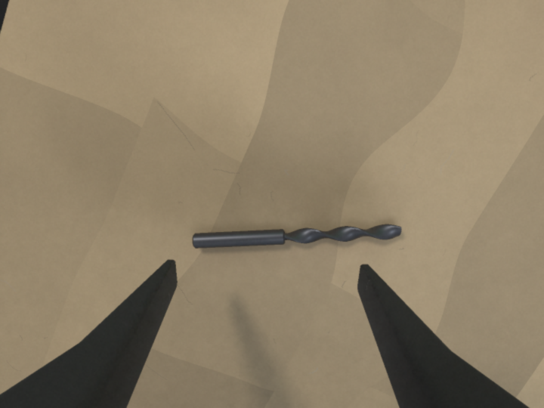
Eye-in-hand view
depth to pixel (51, 245): 149 mm
pixel (181, 79) observed depth: 133 mm
distance camera to pixel (181, 256): 147 mm
camera-to-pixel (152, 392) distance: 160 mm
lens-to-pixel (527, 38) distance: 124 mm
pixel (267, 311) camera depth: 150 mm
camera depth of pixel (355, 40): 127 mm
